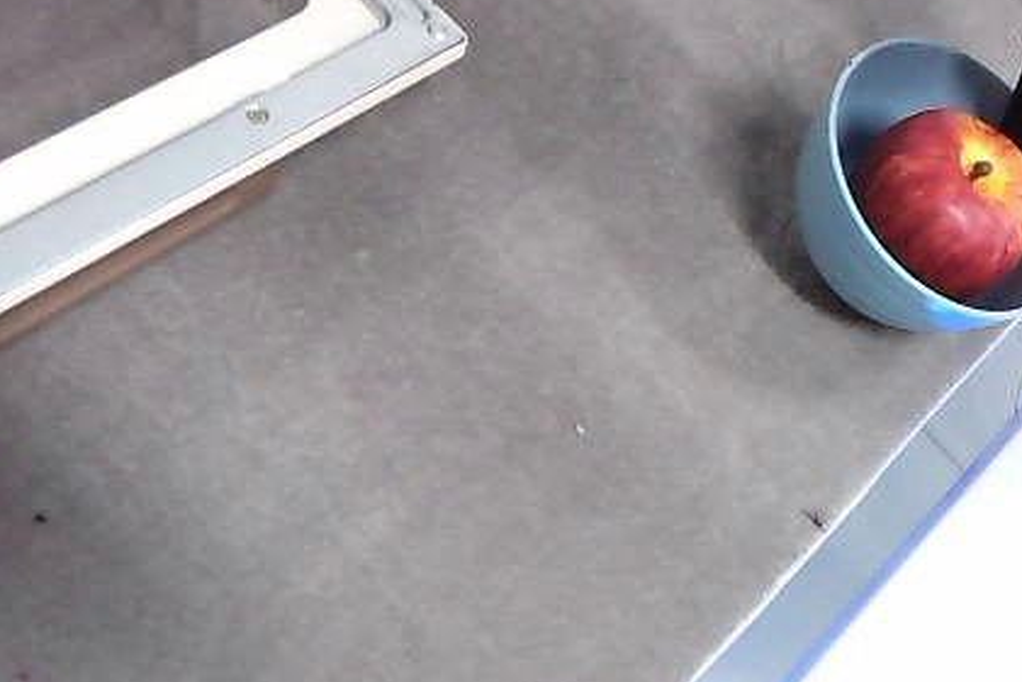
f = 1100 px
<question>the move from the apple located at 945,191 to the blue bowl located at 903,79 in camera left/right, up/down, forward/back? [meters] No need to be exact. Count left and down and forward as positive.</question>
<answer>(0.00, -0.06, 0.04)</answer>
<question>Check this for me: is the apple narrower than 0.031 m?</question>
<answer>no</answer>
